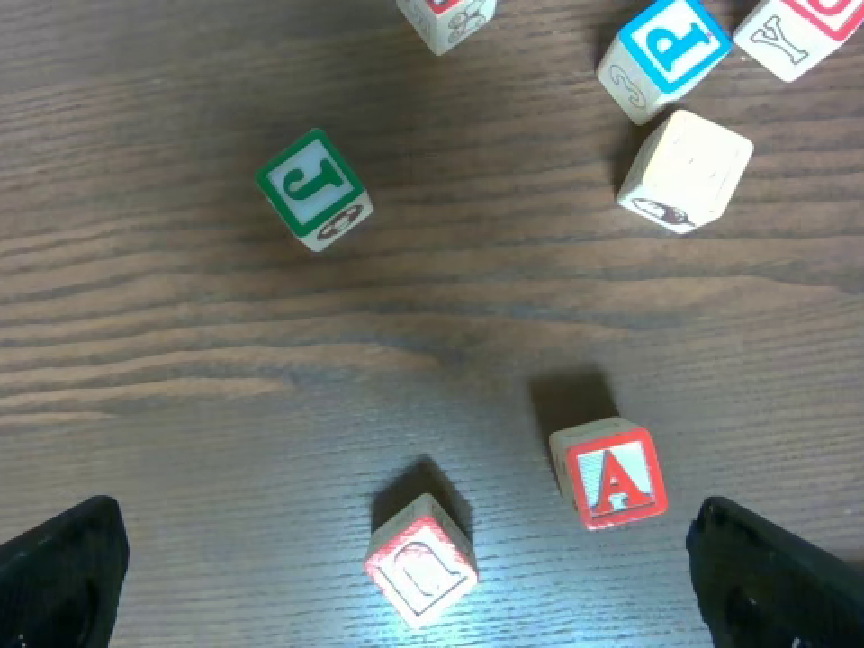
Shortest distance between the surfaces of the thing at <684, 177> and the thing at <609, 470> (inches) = 3
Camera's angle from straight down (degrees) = 2
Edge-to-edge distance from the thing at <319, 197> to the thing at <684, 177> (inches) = 4
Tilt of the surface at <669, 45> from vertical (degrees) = 89
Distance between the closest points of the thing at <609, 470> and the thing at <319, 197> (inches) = 4
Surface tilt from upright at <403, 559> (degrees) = 88
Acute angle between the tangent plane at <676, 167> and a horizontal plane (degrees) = 2
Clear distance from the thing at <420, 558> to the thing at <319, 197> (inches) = 4
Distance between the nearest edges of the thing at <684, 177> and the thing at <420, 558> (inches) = 5
